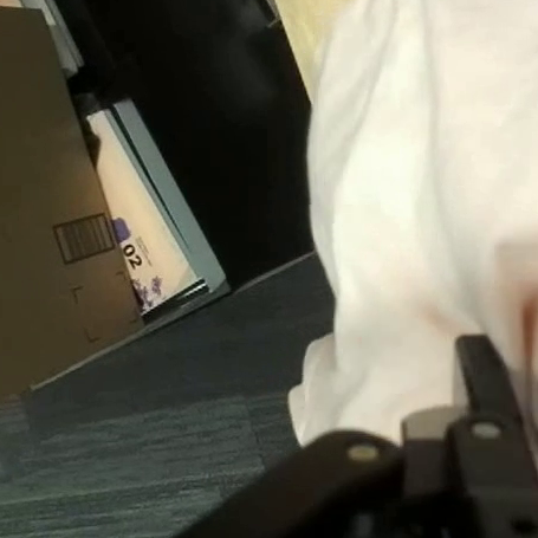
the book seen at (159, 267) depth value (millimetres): 881
